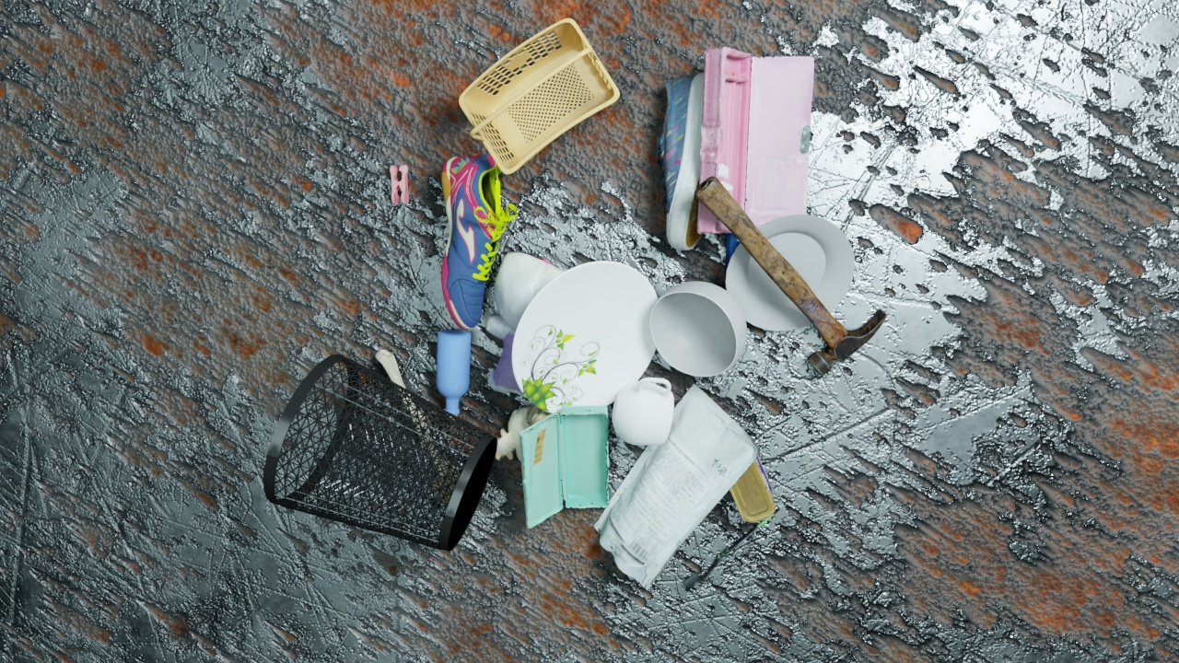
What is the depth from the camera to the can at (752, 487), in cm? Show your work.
Opposite edges: (745, 470), (767, 519)
Actual span parallel to the image plane ≈ 7.5 cm
Span in the image = sqrt((767 - 745)^2 + (519 - 470)^2) = 54 px
Focal length ≈ 850 px
Depth = focal length * actual span / span in the image = 850 * 7.5 / 54 = 118.1 cm
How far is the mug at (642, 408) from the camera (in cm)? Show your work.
Opposite edges: (642, 378), (642, 448)
Actual span parallel to the image plane ≈ 9.7 cm
Span in the image = 448 - 378 = 70 px
Depth = focal length * actual span / span in the image = 850 * 9.7 / 70 = 117.8 cm
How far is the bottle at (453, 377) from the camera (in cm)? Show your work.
Opposite edges: (454, 329), (452, 414)
Actual span parallel to the image plane ≈ 12.4 cm
Span in the image = sqrt((454 - 452)^2 + (414 - 329)^2) = 85 px
Depth = focal length * actual span / span in the image = 850 * 12.4 / 85 = 124.0 cm
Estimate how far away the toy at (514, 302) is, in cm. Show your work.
Opposite edges: (535, 257), (491, 387)
Actual span parallel to the image plane ≈ 19.4 cm
Span in the image = sqrt((535 - 491)^2 + (387 - 257)^2) = 137 px
Depth = focal length * actual span / span in the image = 850 * 19.4 / 137 = 120.4 cm
